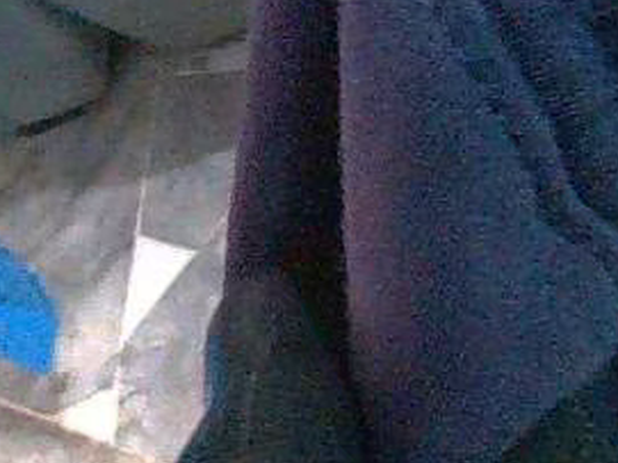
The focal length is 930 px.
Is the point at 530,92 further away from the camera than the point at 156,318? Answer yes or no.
No
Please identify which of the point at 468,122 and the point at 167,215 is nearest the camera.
The point at 468,122
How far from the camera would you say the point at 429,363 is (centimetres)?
6.3 centimeters
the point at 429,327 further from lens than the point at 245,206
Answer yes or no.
No
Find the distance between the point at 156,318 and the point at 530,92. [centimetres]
102.5 centimeters
